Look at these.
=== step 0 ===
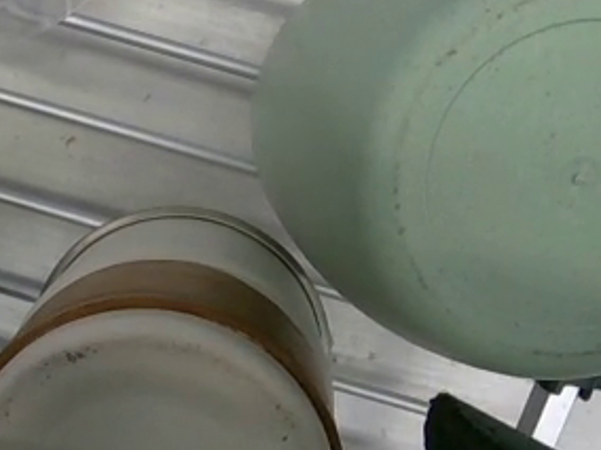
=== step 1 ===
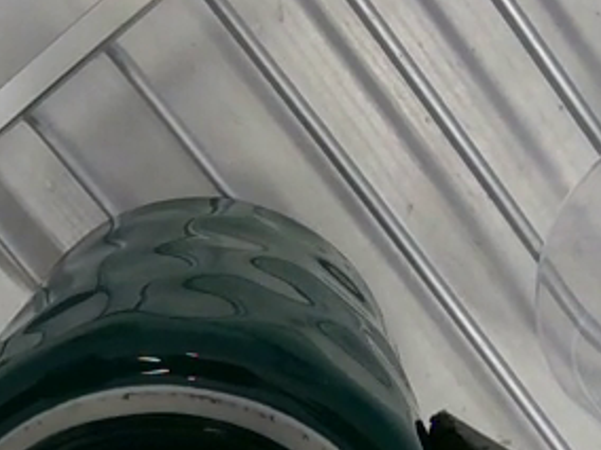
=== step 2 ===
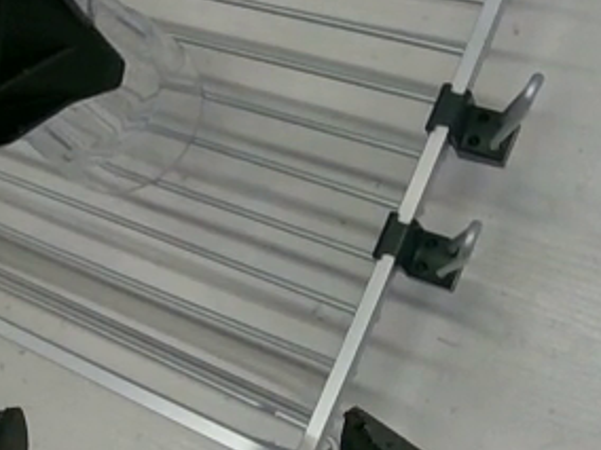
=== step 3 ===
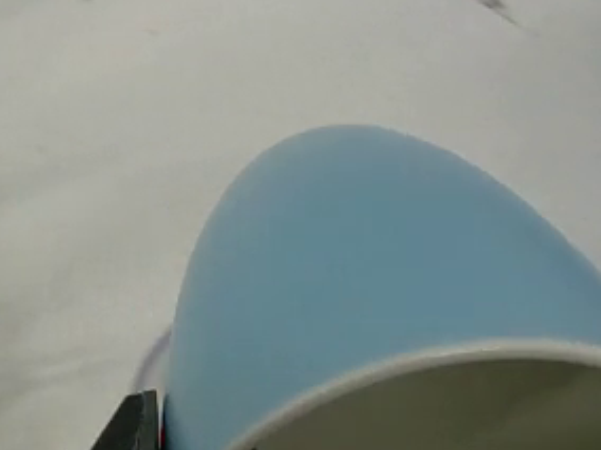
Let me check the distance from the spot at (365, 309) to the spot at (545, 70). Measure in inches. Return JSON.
{"estimate_in": 13.8}
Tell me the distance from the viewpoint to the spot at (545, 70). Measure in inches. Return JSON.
{"estimate_in": 16.7}
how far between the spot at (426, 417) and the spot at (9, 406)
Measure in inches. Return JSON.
{"estimate_in": 11.0}
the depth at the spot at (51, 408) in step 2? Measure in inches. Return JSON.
{"estimate_in": 17.0}
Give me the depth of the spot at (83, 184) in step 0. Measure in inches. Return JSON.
{"estimate_in": 9.9}
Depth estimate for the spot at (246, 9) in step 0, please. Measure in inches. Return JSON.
{"estimate_in": 9.7}
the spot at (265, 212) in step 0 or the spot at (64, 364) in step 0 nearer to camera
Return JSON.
{"estimate": "spot at (64, 364) in step 0"}
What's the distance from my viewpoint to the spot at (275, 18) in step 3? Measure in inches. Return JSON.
{"estimate_in": 17.0}
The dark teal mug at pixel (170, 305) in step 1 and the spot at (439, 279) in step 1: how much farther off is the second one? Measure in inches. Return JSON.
{"estimate_in": 5.2}
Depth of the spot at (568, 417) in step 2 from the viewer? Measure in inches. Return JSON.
{"estimate_in": 14.2}
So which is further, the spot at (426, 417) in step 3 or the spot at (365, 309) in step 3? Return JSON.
{"estimate": "spot at (426, 417) in step 3"}
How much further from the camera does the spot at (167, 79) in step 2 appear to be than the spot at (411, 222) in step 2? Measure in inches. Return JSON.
{"estimate_in": 3.0}
